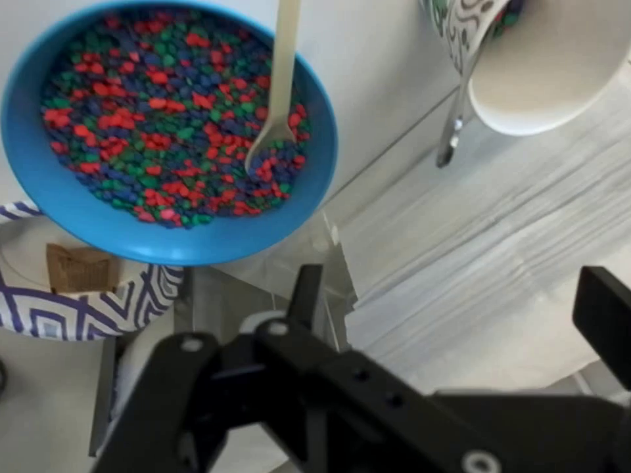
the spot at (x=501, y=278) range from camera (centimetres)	27.3
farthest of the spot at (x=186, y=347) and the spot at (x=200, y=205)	spot at (x=200, y=205)
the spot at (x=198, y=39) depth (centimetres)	25.8
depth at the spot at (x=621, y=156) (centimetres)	26.0
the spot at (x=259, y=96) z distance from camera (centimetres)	29.7
